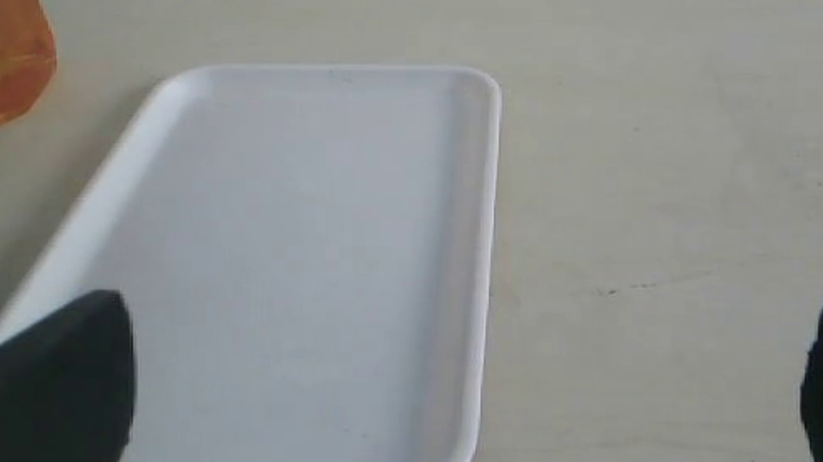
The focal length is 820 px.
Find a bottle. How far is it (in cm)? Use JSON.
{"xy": [4, 40], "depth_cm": 44.5}
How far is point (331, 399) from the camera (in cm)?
30.7
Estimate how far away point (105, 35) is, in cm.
53.0
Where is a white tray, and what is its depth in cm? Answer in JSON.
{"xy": [288, 220], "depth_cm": 38.6}
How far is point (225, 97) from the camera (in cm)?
47.0
